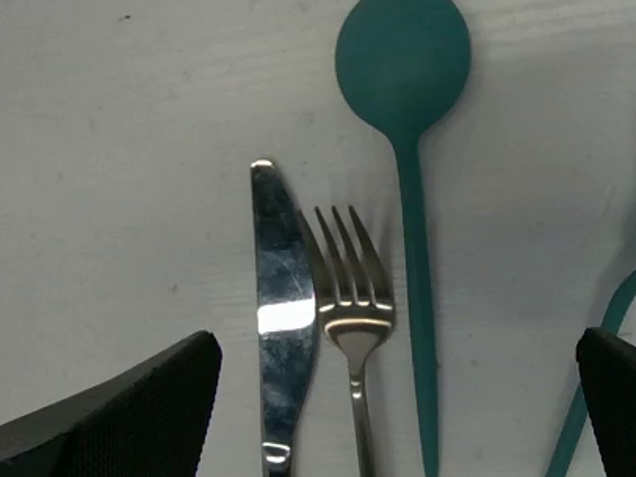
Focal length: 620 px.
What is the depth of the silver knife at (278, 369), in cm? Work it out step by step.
Actual span ~ 2.0 cm
Edges: (260, 370), (312, 368)
Apparent span = sqrt((312 - 260)**2 + (370 - 368)**2) = 52 px
Depth = focal length * actual span / apparent span = 620 * 2.0 / 52 = 23.8 cm
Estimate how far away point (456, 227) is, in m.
0.20
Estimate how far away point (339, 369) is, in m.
0.23
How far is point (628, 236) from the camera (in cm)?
19.3
